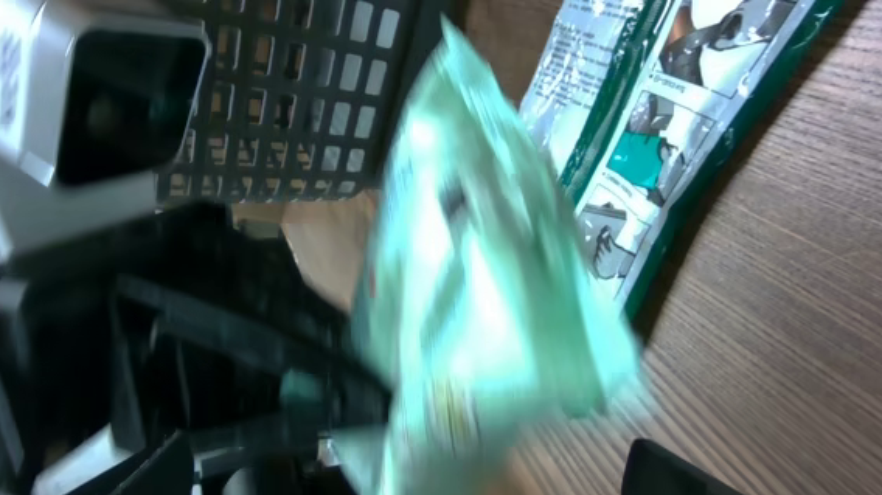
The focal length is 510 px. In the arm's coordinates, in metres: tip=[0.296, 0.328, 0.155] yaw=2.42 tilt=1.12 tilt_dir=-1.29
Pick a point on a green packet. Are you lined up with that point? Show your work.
Green packet: at (663, 75)
Spot straight below the gripper: (817, 398)
Gap right in the picture ≈ -0.044 m
Gap up in the picture ≈ 0.135 m
Picture right, in the arm's axes = (cos(yaw), sin(yaw)) = (cos(2.42), sin(2.42)) = (-0.751, 0.661)
Picture up, in the arm's axes = (-sin(yaw), cos(yaw)) = (-0.661, -0.751)
Move = gap right · picture right + gap up · picture up = -0.044 · (-0.751, 0.661) + 0.135 · (-0.661, -0.751) = (-0.056, -0.130) m
Target = tip + move = (0.296, 0.328) + (-0.056, -0.130) = (0.240, 0.198) m
Distance to move = √((-0.056)² + (-0.130)²) = 0.142 m
Lined up (within 0.02 m)? 0.142 ≥ 0.02, so no
